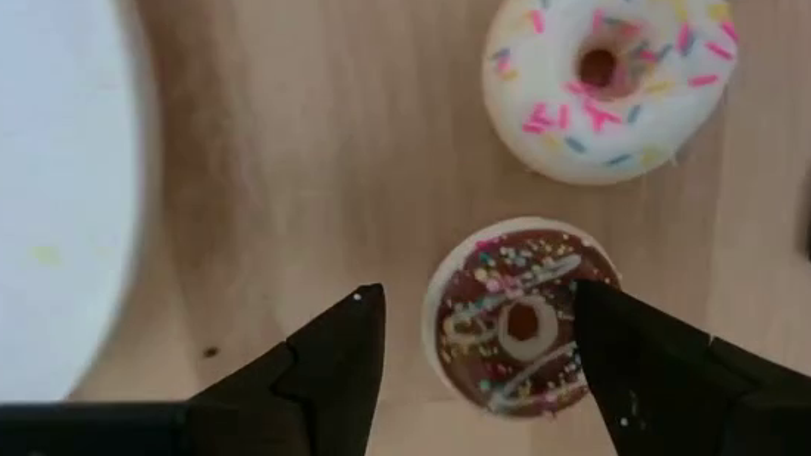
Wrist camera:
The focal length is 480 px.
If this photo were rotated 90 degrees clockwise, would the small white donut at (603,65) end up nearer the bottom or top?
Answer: Bottom.
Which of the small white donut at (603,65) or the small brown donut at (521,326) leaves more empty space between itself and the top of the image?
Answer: The small brown donut.
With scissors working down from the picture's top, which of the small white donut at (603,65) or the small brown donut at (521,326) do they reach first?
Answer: The small white donut.
